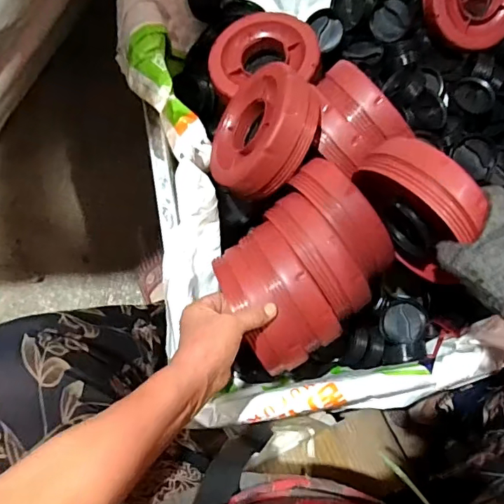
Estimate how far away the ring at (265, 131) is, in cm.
58.3
